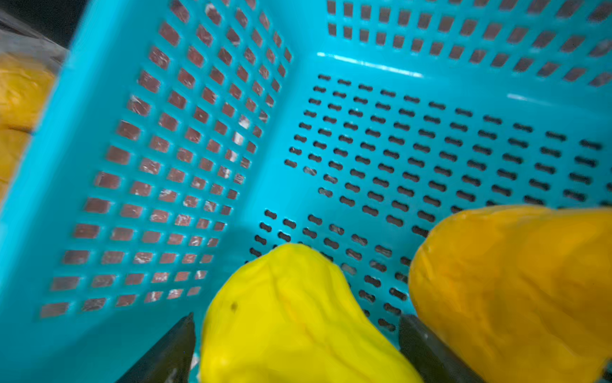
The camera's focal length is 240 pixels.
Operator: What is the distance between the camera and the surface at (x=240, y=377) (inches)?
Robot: 2.7
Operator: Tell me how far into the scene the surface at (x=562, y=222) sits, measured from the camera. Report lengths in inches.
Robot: 3.3
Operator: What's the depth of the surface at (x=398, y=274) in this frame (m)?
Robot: 0.144
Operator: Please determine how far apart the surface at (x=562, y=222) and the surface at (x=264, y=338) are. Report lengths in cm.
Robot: 10.5
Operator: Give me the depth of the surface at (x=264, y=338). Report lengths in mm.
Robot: 73
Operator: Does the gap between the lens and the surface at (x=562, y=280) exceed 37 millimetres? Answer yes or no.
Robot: Yes.
